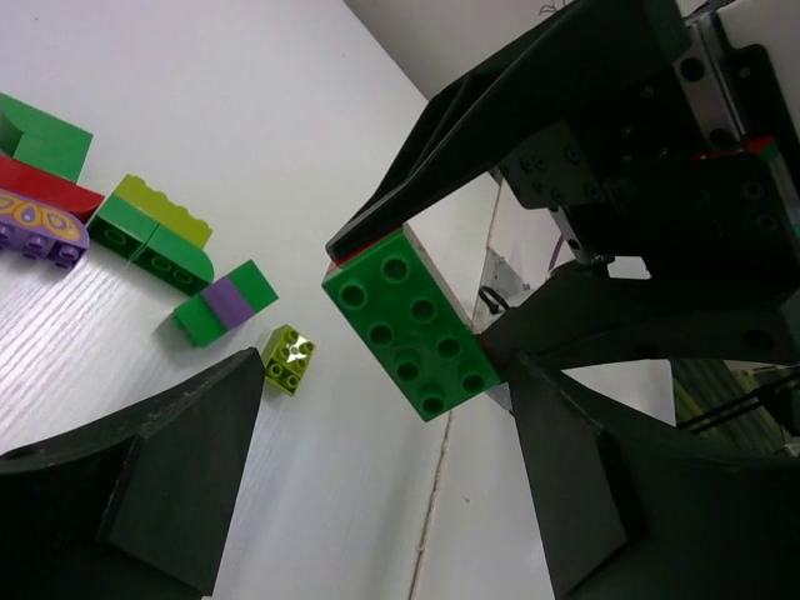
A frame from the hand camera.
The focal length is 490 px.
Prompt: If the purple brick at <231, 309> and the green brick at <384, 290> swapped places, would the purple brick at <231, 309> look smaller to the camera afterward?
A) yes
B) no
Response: B)

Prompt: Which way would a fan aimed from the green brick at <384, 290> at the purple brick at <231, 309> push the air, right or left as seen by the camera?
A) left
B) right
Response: A)

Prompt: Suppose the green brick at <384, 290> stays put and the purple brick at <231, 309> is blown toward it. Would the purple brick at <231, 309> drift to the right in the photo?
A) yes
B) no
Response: A)

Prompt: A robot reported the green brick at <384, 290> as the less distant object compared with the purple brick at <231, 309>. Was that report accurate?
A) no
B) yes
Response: B)

